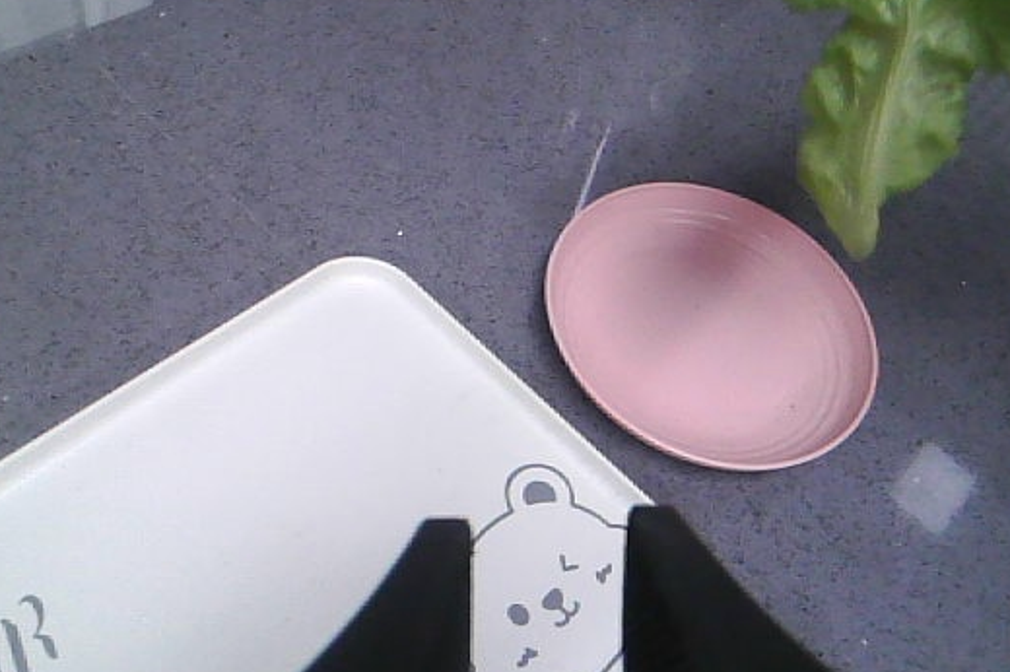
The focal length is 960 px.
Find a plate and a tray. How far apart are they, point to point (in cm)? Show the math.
Plate: pixel (717, 335), depth ≈ 55.3 cm
Tray: pixel (158, 560), depth ≈ 41.5 cm
Gap across the image ≈ 28.3 cm
Depth gap = 55.3 - 41.5 = 13.8 cm
Total distance = √(gap across the image² + depth gap²) = √(28.3² + 13.8²) = 31.5 cm
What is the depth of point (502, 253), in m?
0.563
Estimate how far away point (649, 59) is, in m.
0.695
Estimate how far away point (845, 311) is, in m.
0.569
